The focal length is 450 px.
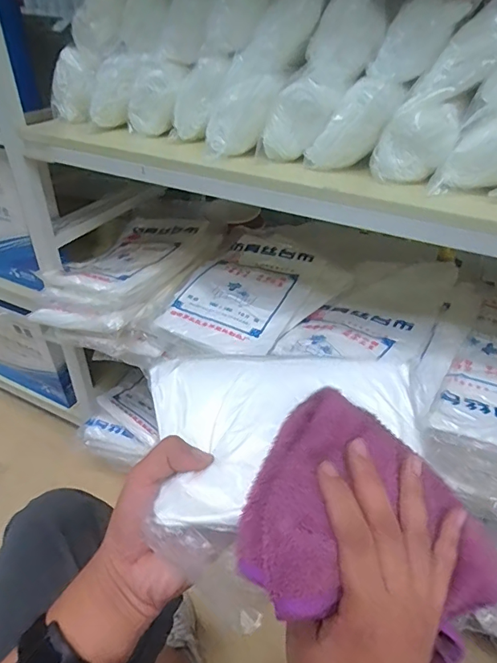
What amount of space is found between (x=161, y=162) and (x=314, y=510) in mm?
555

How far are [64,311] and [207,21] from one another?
21.59 inches

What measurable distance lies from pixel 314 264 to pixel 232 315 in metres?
0.212

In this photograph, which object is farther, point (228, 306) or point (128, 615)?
point (228, 306)

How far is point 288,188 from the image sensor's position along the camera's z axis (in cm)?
59.8

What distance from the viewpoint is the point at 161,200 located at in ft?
3.612

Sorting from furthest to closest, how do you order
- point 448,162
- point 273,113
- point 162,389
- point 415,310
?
1. point 415,310
2. point 273,113
3. point 448,162
4. point 162,389

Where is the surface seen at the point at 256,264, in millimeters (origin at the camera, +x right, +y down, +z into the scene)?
(17, -138, 921)

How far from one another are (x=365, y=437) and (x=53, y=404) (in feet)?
4.025

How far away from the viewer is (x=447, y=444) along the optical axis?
0.612 meters

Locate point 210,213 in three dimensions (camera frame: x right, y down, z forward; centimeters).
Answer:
(-9.6, -29.7, 112.6)

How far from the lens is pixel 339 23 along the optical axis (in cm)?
55.0

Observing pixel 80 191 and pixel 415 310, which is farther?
pixel 80 191

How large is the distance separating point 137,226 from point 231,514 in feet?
2.959

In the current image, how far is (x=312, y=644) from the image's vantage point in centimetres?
24.5

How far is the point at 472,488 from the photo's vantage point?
24.14 inches

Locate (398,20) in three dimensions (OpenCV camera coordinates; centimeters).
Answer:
(18.2, -37.5, 53.9)

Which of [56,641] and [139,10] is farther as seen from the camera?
[139,10]

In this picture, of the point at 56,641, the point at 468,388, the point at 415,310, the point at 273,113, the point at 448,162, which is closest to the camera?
the point at 56,641

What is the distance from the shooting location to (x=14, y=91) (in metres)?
0.717

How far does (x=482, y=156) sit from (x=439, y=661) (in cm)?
49.6

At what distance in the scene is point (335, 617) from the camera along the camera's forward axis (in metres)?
0.246

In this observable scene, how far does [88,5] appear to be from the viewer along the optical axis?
2.182ft
